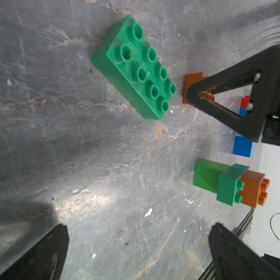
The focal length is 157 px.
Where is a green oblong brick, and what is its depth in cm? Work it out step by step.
Location: (133, 67)
Edge pixels: (118, 90), (156, 54)
Size in the image = sqrt((156 - 118)^2 + (90 - 54)^2) = 52 px
Physical size ≈ 3.5 cm
Distance from the camera = focal length * physical size / size in the image = 157 * 3.5 / 52 = 10.6 cm
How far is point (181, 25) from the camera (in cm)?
15.9
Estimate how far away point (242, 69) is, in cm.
13.1
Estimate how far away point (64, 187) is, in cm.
10.2
